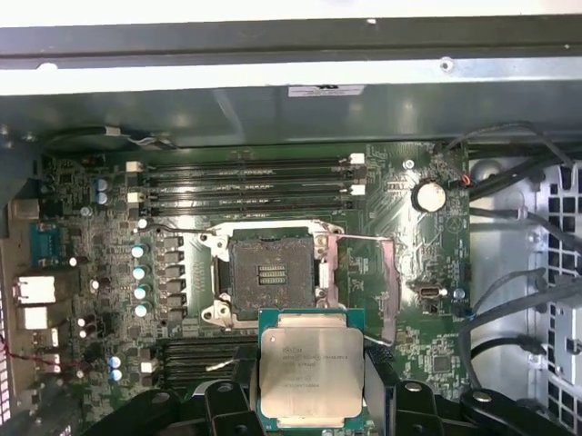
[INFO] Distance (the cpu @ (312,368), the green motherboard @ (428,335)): 15 cm
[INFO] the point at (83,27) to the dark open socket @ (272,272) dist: 19 cm
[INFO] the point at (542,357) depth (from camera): 27 cm
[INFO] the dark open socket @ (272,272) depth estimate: 26 cm
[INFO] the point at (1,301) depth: 22 cm
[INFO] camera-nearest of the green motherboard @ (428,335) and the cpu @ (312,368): The cpu
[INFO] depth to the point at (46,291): 23 cm
